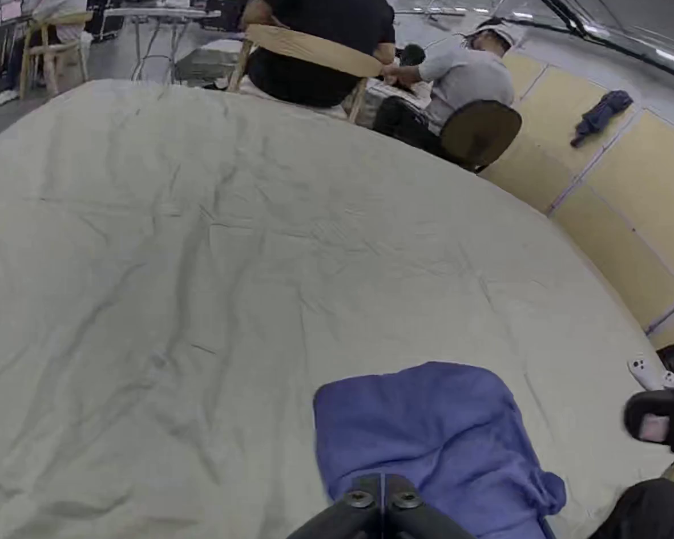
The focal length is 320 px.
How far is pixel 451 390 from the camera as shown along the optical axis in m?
0.26

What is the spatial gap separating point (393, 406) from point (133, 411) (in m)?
0.21

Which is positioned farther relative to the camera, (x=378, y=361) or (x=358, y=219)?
(x=358, y=219)

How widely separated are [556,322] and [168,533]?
2.304 feet

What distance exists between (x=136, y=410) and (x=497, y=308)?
51.5 centimetres

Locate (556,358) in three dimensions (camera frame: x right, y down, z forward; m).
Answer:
(0.375, 0.141, 0.454)

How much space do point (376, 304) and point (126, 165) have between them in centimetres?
44.0

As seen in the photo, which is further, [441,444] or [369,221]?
[369,221]

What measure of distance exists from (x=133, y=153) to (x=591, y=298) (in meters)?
1.17

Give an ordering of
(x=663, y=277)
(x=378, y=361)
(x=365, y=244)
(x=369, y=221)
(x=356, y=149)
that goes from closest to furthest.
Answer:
(x=378, y=361) → (x=365, y=244) → (x=369, y=221) → (x=356, y=149) → (x=663, y=277)

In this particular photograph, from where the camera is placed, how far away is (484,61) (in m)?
1.30

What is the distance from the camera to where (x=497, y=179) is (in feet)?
7.41

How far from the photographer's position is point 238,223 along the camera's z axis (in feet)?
1.37

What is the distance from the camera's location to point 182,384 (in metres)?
0.24

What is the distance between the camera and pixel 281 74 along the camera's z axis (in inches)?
43.12

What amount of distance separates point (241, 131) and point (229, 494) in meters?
0.66

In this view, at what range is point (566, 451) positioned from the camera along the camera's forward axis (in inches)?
12.05

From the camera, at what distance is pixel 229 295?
32.8 cm

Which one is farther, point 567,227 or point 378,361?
point 567,227

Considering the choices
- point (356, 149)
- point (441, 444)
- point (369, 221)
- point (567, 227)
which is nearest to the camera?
point (441, 444)

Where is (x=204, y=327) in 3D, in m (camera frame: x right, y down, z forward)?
(-0.126, 0.049, 0.289)

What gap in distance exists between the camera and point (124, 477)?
0.553ft

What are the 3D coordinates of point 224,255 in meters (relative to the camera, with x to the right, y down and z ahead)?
(-0.130, -0.020, 0.367)
